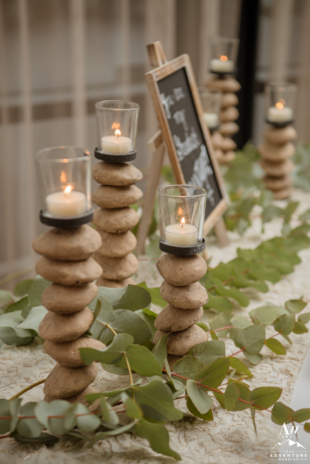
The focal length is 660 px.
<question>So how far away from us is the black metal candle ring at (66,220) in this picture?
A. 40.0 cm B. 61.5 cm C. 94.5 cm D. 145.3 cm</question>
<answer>B</answer>
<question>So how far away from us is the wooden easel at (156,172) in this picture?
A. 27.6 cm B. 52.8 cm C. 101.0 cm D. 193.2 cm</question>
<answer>C</answer>
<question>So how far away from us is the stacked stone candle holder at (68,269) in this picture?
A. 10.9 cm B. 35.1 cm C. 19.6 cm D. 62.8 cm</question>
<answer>D</answer>
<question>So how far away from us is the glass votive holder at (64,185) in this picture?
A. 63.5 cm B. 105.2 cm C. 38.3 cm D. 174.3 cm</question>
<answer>A</answer>
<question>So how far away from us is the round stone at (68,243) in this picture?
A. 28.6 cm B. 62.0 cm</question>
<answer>B</answer>
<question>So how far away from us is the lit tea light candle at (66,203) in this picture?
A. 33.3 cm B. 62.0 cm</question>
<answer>B</answer>
